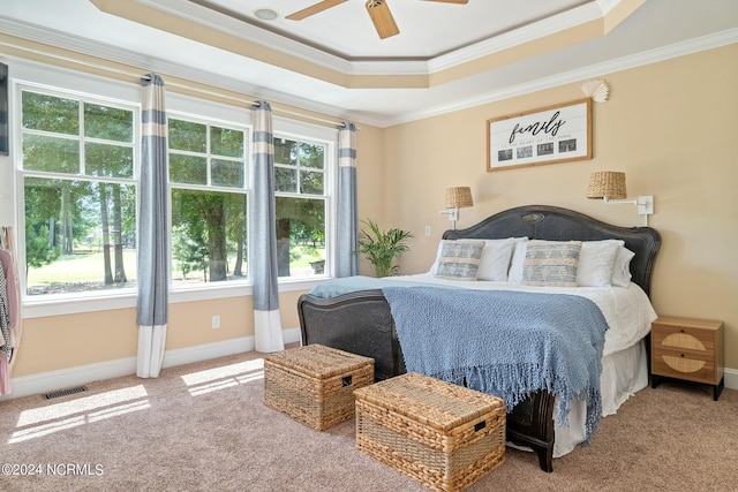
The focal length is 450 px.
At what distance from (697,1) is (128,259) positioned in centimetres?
453

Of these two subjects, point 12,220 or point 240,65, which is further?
point 240,65

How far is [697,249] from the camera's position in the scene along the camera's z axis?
3.42 m

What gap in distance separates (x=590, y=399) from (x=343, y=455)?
4.22 feet

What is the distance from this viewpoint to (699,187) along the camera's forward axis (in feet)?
11.2

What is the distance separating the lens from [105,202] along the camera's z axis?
363cm

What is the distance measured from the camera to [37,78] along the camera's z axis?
321 centimetres

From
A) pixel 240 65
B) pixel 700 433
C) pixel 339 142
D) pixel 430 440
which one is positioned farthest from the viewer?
pixel 339 142

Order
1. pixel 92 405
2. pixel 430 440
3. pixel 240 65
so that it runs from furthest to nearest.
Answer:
pixel 240 65
pixel 92 405
pixel 430 440

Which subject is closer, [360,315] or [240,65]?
[360,315]

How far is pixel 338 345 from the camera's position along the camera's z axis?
3225 mm

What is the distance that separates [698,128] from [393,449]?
3319mm

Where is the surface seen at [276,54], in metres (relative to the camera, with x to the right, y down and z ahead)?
(-0.81, -1.66, 3.87)

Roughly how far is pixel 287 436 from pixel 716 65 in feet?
13.1

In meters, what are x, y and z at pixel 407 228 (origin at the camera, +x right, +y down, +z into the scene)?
(0.48, -0.21, 5.51)

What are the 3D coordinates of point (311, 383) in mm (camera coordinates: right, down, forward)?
(-329, 792, 2572)

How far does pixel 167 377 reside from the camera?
3.60m

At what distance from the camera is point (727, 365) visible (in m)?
3.33

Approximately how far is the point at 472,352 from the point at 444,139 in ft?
10.8

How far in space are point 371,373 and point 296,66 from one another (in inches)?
110

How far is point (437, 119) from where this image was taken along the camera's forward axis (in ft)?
16.9

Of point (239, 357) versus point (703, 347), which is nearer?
point (703, 347)

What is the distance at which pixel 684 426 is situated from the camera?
260cm
